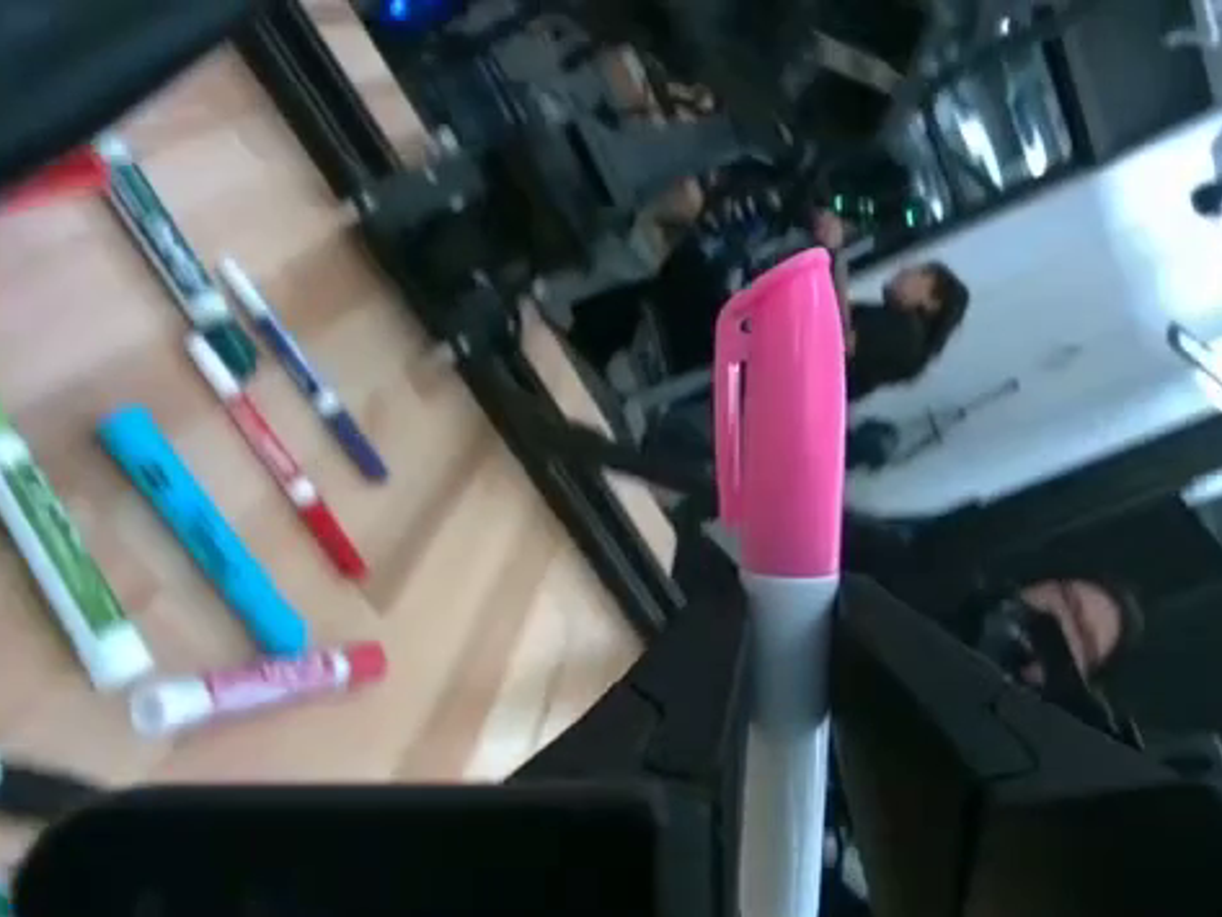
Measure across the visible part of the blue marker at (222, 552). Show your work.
Real span ≈ 12.2 cm
Edges: (114, 414), (300, 652)
Apparent span = √((300 - 114)² + (652 - 414)²) = 302 px
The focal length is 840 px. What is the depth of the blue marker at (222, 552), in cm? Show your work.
Distance = focal length × real span / apparent span = 840 × 12.2 / 302 = 33.9 cm
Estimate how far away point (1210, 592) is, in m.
2.44
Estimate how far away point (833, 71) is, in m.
0.33
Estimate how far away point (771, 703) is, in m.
0.09
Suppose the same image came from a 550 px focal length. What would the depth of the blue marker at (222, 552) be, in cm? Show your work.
Distance = focal length × real span / apparent span = 550 × 12.2 / 302 = 22.2 cm
